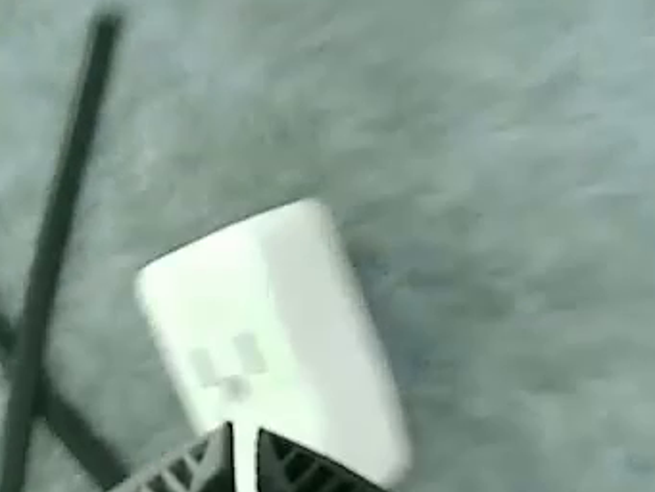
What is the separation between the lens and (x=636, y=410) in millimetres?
166

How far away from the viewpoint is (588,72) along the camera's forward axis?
0.549 feet

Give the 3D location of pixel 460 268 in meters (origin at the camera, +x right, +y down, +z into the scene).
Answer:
(0.025, 0.004, 0.163)

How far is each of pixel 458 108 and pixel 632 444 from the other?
72 mm

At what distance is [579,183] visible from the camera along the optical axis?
6.55 inches

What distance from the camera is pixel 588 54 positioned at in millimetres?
167

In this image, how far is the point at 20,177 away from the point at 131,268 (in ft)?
0.081

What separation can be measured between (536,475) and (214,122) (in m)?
0.089

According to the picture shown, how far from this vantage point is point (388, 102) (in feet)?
0.531

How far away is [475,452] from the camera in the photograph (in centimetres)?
16.2

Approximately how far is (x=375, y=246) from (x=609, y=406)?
0.178 ft

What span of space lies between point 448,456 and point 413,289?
0.032 m

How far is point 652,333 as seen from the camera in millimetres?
167

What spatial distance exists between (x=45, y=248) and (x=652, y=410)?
116 mm

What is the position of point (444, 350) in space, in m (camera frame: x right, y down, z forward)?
(0.022, 0.019, 0.162)

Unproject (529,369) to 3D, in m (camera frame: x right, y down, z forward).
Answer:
(0.038, 0.023, 0.164)

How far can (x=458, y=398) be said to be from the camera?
0.530 ft

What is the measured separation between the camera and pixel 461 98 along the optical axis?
16.4cm
